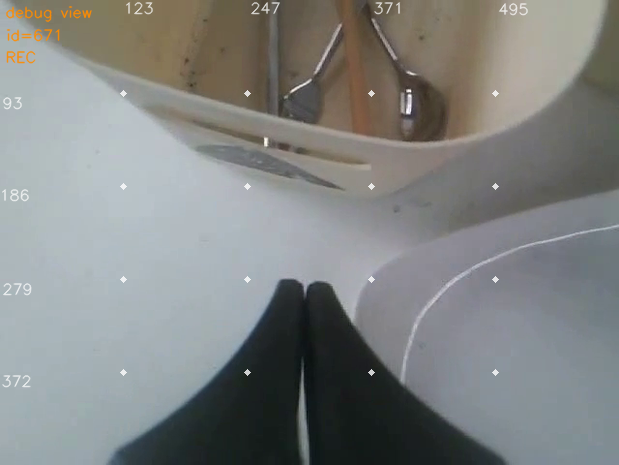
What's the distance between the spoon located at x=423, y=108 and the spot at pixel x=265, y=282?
13.2cm

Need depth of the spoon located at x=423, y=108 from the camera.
27.2cm

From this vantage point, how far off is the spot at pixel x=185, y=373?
25.4cm

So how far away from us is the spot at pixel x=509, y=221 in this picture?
26.4cm

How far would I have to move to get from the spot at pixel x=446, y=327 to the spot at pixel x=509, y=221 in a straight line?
6.9cm

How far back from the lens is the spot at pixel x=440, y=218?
27.0cm

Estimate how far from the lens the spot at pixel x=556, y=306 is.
25.4cm

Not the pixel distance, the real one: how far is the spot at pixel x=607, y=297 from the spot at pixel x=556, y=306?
2.7cm

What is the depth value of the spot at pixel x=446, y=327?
25.3cm

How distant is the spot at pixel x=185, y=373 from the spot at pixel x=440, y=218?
16.3cm

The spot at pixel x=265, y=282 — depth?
26.3cm

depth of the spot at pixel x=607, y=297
25.5cm

